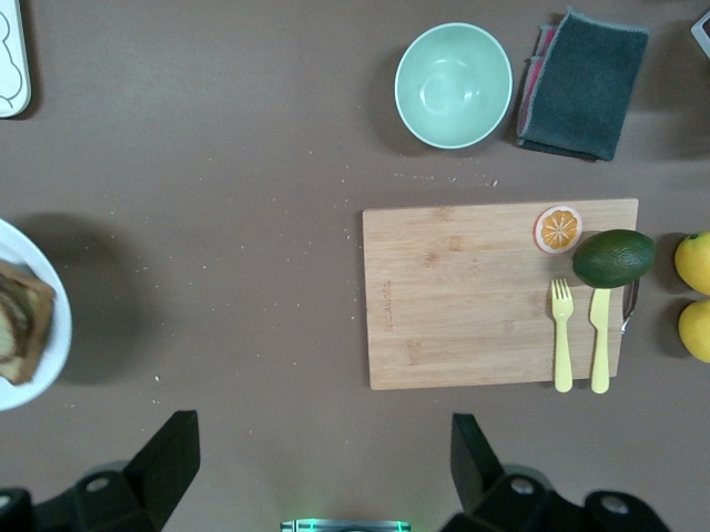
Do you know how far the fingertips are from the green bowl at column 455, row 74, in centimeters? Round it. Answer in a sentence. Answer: The straight-line distance between the gripper tips and the green bowl at column 455, row 74 is 42 cm.
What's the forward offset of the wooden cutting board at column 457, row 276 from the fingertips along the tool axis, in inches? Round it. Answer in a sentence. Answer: To be level with the wooden cutting board at column 457, row 276, the gripper must still advance 14 in.
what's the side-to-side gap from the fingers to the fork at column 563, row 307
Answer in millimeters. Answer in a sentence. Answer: The side offset from the fingertips to the fork at column 563, row 307 works out to 266 mm right.
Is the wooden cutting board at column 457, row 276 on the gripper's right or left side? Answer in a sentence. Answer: With respect to the fingers, the wooden cutting board at column 457, row 276 is located on the right.
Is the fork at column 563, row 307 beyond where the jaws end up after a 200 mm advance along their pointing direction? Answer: Yes.
